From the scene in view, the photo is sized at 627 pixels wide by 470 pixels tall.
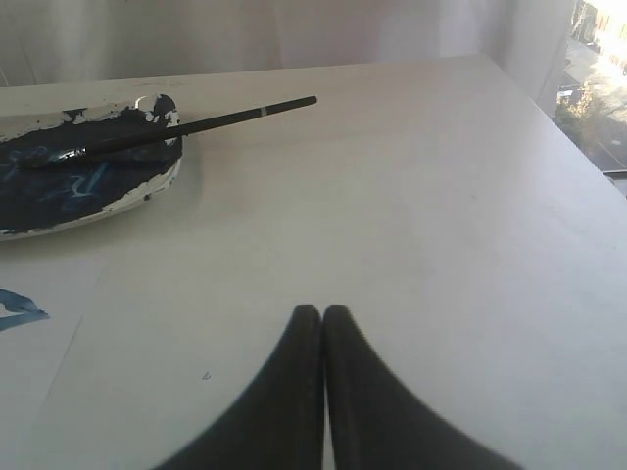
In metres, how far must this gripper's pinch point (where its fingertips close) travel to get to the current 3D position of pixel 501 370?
0.205

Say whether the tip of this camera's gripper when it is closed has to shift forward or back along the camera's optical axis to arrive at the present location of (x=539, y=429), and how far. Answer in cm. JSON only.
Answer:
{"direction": "forward", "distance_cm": 13.4}

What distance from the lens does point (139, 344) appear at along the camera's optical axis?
0.317m

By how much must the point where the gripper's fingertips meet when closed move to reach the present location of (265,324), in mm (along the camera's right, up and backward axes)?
(-33, -41, -203)

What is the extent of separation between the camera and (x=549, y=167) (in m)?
0.457

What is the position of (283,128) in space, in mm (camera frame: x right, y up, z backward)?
(-33, 99, -558)

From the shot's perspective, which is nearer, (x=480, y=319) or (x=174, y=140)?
(x=480, y=319)

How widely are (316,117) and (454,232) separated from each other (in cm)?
25.6

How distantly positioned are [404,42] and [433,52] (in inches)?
1.97

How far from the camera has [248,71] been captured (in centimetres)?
72.1

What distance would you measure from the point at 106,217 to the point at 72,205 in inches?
1.41

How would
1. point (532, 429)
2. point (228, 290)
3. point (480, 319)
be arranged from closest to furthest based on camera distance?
point (532, 429)
point (480, 319)
point (228, 290)

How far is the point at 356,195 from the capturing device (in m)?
0.439

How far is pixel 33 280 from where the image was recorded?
0.374 m

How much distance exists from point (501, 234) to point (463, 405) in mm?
160

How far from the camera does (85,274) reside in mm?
376

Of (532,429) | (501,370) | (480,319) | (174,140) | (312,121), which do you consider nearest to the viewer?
(532,429)

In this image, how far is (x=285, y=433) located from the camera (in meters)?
0.068

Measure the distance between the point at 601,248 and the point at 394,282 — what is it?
0.159 metres

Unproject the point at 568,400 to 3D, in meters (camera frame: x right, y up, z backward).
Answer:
(0.140, -0.103, -0.267)

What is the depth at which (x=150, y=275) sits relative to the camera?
370mm

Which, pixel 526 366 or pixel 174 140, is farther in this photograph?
pixel 174 140

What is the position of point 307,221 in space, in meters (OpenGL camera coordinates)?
(-0.005, -0.007, -0.412)

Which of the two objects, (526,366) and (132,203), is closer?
(526,366)

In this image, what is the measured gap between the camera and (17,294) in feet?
1.190

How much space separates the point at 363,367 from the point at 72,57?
0.847 meters

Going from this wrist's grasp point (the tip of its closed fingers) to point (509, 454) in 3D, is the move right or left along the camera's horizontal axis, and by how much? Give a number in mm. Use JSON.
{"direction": "right", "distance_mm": 98}
